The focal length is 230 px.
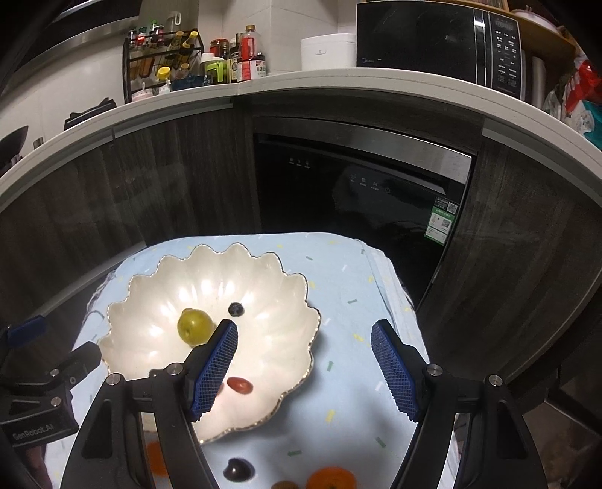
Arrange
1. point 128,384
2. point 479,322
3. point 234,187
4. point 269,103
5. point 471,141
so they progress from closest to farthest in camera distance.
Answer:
point 128,384, point 471,141, point 479,322, point 269,103, point 234,187

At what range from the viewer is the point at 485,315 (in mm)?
346

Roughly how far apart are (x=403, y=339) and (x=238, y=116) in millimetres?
703

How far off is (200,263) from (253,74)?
646mm

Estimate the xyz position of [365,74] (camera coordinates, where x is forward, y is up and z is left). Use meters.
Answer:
(0.282, 0.309, -0.102)

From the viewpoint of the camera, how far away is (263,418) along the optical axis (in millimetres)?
153

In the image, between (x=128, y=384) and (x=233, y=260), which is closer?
(x=128, y=384)

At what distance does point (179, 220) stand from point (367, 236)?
0.53 m

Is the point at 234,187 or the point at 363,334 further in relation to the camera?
the point at 234,187

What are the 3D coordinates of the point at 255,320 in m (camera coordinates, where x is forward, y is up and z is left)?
(0.307, -0.082, 0.066)

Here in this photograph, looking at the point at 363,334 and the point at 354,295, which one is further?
the point at 354,295

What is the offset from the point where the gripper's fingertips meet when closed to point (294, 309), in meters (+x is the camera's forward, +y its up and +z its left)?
(0.149, -0.023, 0.012)

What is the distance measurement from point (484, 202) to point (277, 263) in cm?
33.9

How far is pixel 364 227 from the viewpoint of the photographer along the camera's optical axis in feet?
1.64

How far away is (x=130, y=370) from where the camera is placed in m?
0.20

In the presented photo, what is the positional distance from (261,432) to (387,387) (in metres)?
0.15

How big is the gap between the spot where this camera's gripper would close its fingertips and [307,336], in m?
0.12

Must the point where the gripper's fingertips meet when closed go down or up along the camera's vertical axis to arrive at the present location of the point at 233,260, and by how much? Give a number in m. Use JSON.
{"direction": "up", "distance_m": 0.037}

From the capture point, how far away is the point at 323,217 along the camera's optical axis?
1.899 ft

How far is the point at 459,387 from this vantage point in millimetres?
61

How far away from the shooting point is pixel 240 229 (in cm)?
80.9

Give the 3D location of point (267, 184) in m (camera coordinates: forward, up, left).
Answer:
(0.678, 0.234, 0.112)

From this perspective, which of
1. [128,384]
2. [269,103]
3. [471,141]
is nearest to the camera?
[128,384]

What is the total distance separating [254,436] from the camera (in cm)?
18.9

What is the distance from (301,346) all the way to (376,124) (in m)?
0.38

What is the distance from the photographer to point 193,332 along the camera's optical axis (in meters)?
0.24

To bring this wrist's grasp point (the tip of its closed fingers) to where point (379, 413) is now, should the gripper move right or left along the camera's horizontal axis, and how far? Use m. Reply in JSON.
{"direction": "right", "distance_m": 0.081}
